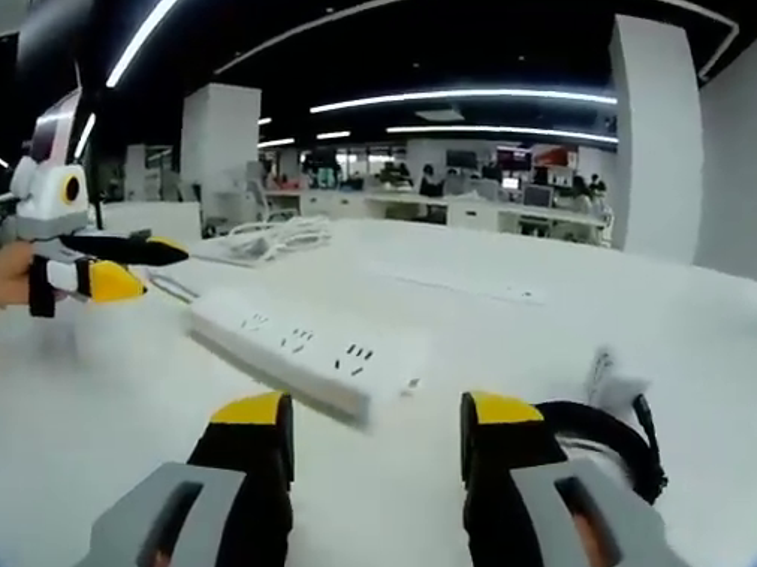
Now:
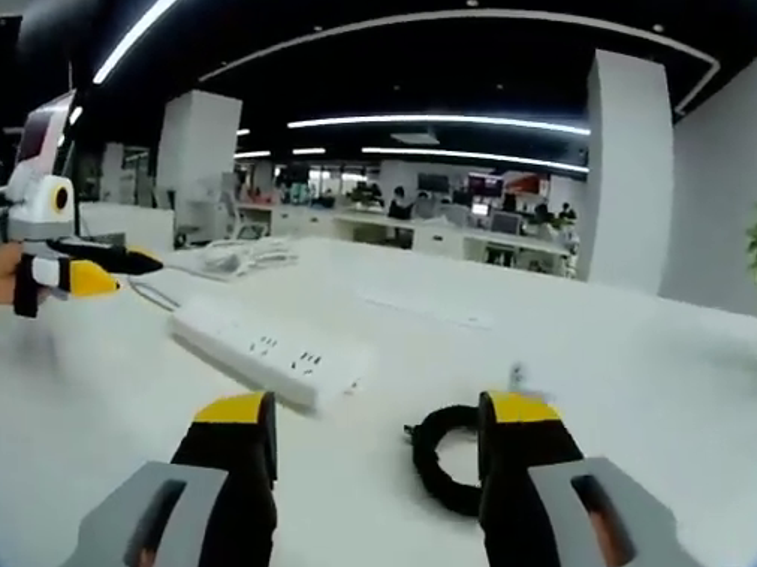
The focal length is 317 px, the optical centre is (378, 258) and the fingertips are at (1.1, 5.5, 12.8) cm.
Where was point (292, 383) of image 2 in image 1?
[328, 384]
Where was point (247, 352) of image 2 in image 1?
[276, 348]
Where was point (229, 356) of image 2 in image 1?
[253, 354]
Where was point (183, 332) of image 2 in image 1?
[201, 328]
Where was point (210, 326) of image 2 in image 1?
[232, 320]
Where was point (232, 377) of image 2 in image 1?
[254, 377]
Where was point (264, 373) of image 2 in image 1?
[292, 372]
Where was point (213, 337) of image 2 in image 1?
[234, 332]
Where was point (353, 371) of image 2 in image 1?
[408, 366]
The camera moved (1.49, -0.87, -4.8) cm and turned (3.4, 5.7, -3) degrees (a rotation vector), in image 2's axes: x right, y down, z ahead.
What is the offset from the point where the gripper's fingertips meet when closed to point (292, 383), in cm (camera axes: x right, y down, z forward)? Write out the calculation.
In image 1: (328, 384)
Lens distortion: too large to triangulate
Depth by eye: about 21.3 cm
Right of the camera: about -6.3 cm
Down from the camera: about 9.2 cm
Offset = (right, down, depth) - fingertips = (-6.3, 9.2, 21.3) - (1.1, 5.5, 12.8) = (-7.4, 3.7, 8.5) cm
Between the fingers? no
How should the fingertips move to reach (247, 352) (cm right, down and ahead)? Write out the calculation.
In image 1: (276, 348)
Lens distortion: too large to triangulate
Depth by eye: about 23.6 cm
Right of the camera: about -10.7 cm
Down from the camera: about 7.7 cm
Offset = (right, down, depth) - fingertips = (-10.7, 7.7, 23.6) - (1.1, 5.5, 12.8) = (-11.8, 2.2, 10.8) cm
Between the fingers? no
